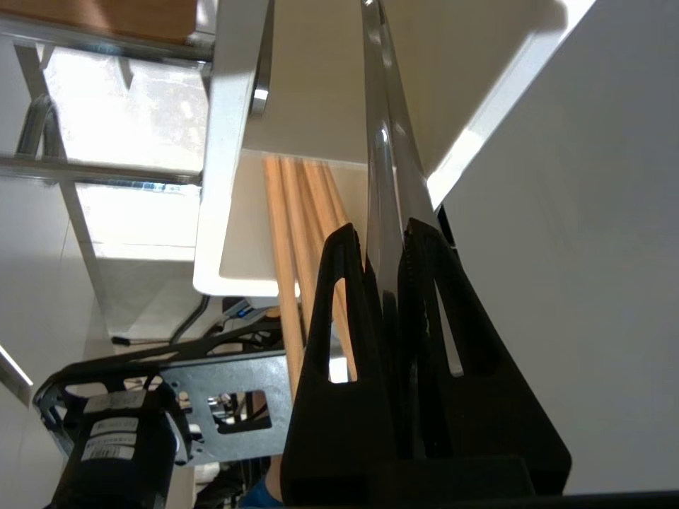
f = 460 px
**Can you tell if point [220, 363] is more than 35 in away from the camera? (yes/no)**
No

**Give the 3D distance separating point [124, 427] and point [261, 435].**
~5.5 in

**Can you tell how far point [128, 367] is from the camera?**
~17.0 in

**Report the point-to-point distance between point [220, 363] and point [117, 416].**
~4.2 in

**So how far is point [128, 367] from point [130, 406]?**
~1.5 in

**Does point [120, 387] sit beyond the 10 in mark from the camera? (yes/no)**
Yes

